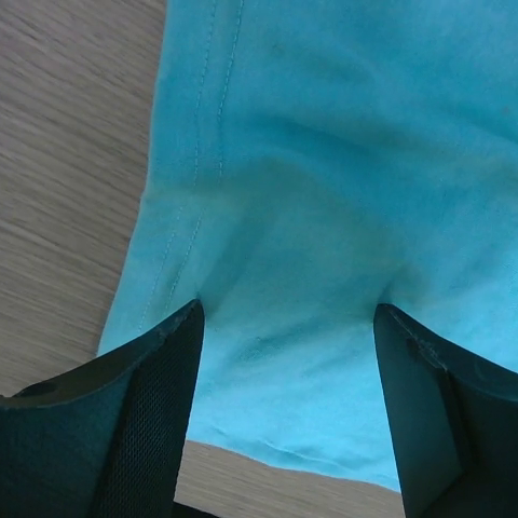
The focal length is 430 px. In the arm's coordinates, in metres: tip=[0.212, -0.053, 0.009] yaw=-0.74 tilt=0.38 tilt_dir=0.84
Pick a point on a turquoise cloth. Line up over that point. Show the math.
Turquoise cloth: pixel (432, 157)
Where the gripper would land: (292, 308)
Gap right in the picture ≈ 0.040 m
Gap up in the picture ≈ 0.056 m
Picture right, in the arm's axes = (cos(yaw), sin(yaw)) = (cos(-0.74), sin(-0.74)) = (0.738, -0.674)
Picture up, in the arm's axes = (-sin(yaw), cos(yaw)) = (0.674, 0.738)
Move = gap right × picture right + gap up × picture up = 0.040 × (0.738, -0.674) + 0.056 × (0.674, 0.738) = (0.067, 0.014) m
New position = tip + move = (0.212, -0.053) + (0.067, 0.014) = (0.279, -0.039) m
Distance to move = √(0.067² + 0.014²) = 0.068 m
Already lined up (within 0.02 m)? 0.068 ≥ 0.02, so no
